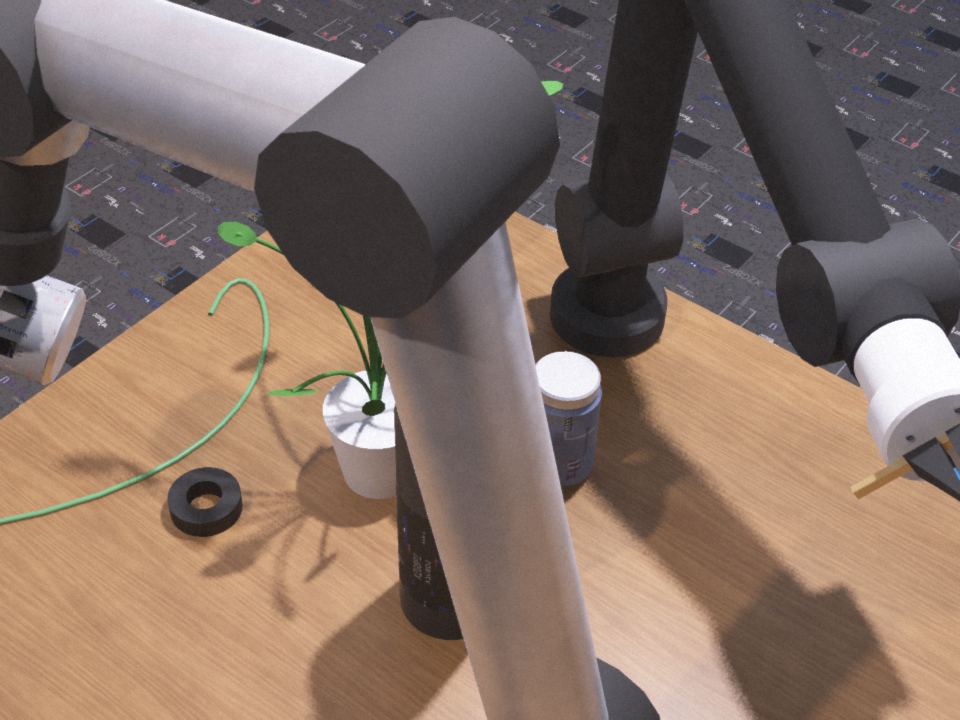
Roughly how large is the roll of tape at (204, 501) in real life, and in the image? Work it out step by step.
Actual size ≈ 6.2 cm
Opposite edges: (169, 507), (240, 496)
Apparent size = sqrt((240 - 169)^2 + (507 - 496)^2) = 72 px
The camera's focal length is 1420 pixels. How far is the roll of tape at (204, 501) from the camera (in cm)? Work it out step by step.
Depth = focal length * actual size / apparent size = 1420 * 6.2 / 72 = 122.3 cm
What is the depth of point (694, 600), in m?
1.213
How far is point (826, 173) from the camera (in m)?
1.002
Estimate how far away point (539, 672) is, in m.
0.852
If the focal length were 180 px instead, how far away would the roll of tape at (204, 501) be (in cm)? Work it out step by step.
Depth = focal length * actual size / apparent size = 180 * 6.2 / 72 = 15.5 cm
